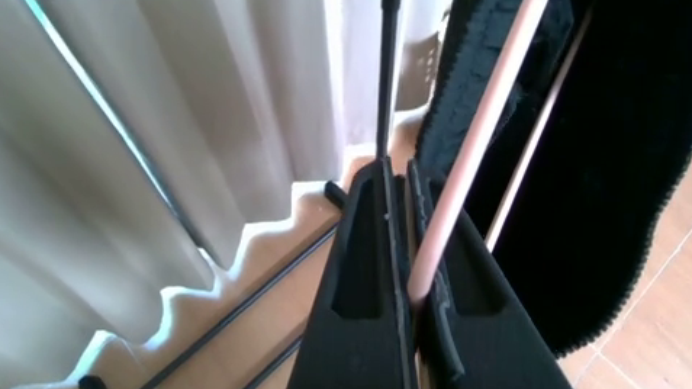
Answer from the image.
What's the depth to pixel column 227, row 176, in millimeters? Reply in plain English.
Seen from the camera, pixel column 227, row 176 lies at a depth of 1070 millimeters.
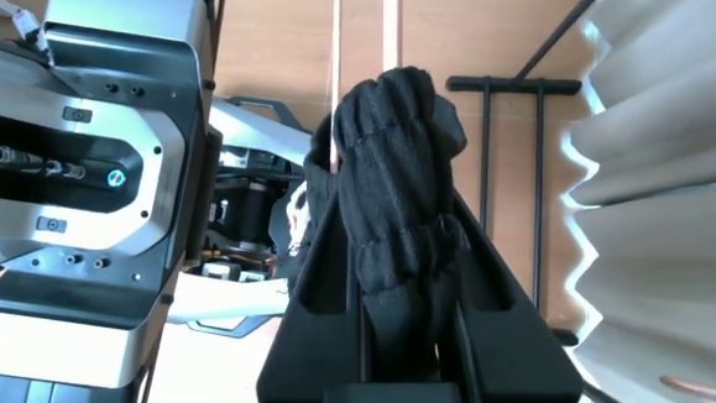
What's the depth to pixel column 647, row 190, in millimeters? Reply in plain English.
Seen from the camera, pixel column 647, row 190 lies at a depth of 832 millimeters.
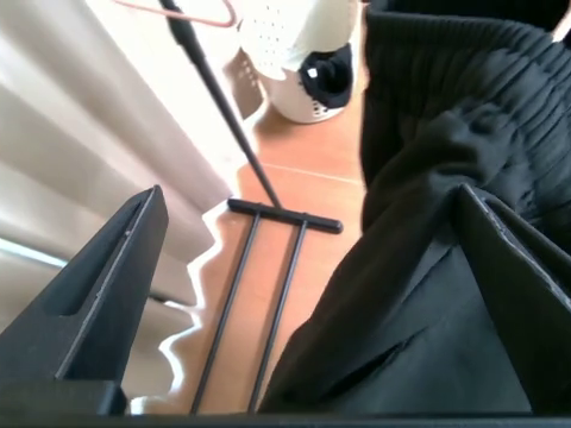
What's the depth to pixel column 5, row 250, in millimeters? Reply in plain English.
Seen from the camera, pixel column 5, row 250 lies at a depth of 595 millimeters.
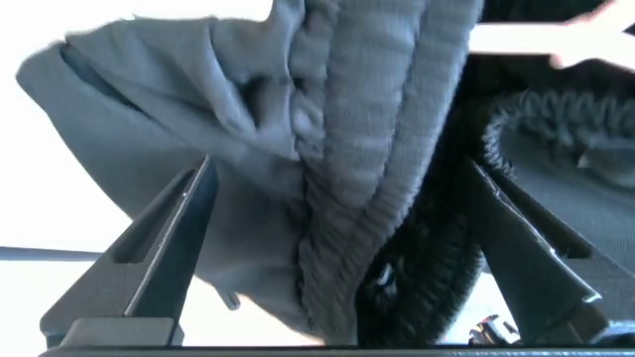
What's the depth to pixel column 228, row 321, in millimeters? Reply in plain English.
Seen from the camera, pixel column 228, row 321 lies at a depth of 1079 millimeters.
